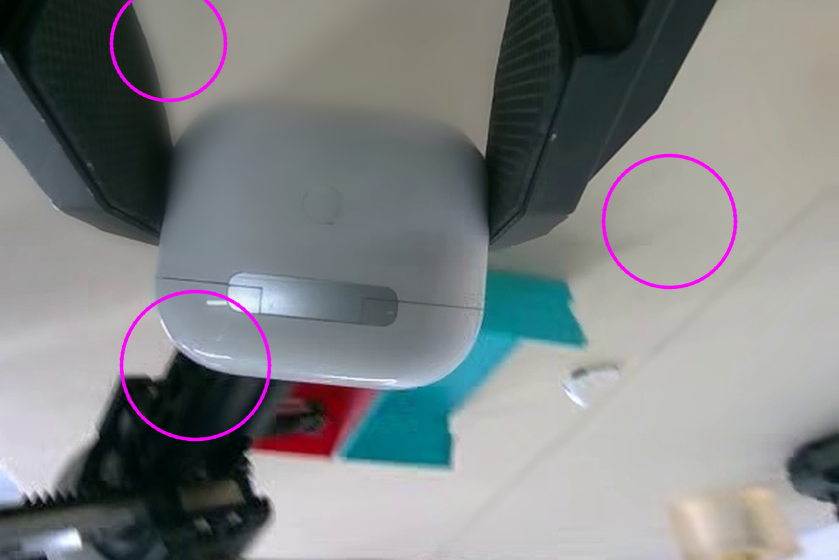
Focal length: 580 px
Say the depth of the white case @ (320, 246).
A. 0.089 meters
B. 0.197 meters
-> A.
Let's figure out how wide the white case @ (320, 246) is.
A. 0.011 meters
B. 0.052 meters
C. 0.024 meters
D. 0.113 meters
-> B.
